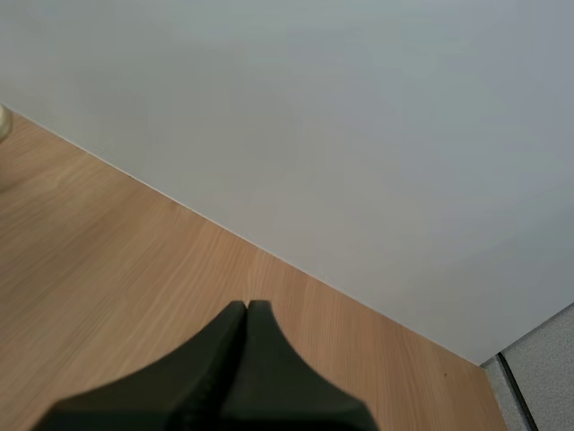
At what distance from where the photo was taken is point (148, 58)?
38.8cm

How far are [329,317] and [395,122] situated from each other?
25.9cm

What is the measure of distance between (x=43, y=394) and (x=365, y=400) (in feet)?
1.016

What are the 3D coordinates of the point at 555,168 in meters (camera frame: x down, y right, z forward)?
(-0.056, 0.296, 0.382)

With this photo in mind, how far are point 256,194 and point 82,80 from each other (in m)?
0.250

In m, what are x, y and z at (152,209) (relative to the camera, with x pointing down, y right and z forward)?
(-0.012, -0.176, 0.447)

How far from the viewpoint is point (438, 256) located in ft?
1.513

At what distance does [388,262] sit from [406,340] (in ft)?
0.422

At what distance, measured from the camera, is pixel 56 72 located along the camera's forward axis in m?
0.414

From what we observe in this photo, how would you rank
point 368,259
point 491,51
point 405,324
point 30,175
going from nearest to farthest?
point 491,51, point 30,175, point 368,259, point 405,324

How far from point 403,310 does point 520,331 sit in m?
0.175

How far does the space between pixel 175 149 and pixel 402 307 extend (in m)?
0.390

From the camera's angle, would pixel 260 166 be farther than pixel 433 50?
Yes

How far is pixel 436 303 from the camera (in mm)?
502

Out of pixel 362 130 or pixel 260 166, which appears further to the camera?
pixel 260 166

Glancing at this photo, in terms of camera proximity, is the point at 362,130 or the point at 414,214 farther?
the point at 414,214

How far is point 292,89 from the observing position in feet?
1.248

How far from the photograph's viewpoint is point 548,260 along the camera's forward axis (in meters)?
0.442

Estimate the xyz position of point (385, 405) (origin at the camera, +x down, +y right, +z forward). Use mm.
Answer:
(216, 111, 400)

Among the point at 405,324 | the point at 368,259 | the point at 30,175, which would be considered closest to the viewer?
the point at 30,175

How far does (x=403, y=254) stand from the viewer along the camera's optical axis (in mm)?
469

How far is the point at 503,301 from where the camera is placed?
1.589ft

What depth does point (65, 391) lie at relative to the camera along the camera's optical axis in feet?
0.840
